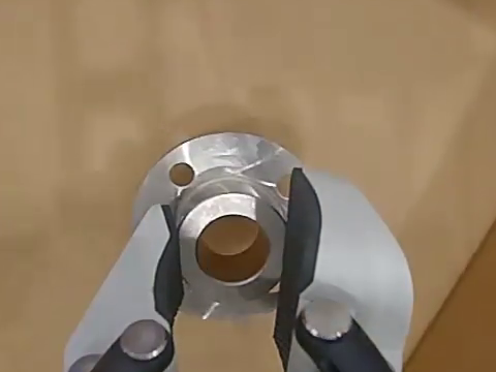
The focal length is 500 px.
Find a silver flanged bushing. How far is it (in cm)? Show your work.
Pixel: (225, 185)
Edge pixels: (196, 313), (225, 132)
Size in pixels = √((225 − 196)² + (313 − 132)²) = 183 px
Real size ≈ 5.1 cm
Depth = focal length × real size ÷ size in pixels = 500 × 5.1 ÷ 183 = 13.9 cm
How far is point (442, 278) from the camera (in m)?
0.167
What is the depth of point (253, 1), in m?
0.139
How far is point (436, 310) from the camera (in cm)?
17.1
